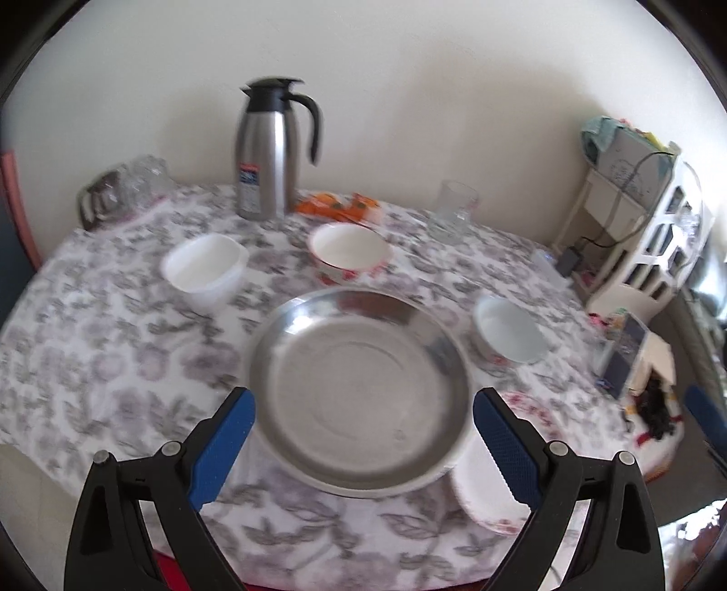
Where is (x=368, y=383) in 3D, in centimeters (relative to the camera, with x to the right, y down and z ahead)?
(0.6, 7.4, 28.5)

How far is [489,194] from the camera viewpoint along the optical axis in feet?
2.014

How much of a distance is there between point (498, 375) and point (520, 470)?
1.033 feet

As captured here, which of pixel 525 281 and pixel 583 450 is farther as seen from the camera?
pixel 525 281

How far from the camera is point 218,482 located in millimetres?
69

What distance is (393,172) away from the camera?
591 mm

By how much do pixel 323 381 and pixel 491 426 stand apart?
0.684 ft

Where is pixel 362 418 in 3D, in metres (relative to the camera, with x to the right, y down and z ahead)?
(0.001, 0.102, 0.258)

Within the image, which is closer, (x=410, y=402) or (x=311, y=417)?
(x=311, y=417)

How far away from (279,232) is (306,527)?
435 millimetres

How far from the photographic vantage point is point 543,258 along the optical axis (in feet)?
1.784

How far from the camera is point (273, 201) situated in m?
0.469

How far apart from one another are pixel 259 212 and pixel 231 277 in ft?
0.729

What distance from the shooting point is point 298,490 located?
0.724 feet

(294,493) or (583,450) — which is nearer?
(294,493)

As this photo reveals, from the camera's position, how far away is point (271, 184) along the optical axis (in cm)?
44.4

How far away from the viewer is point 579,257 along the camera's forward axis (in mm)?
466
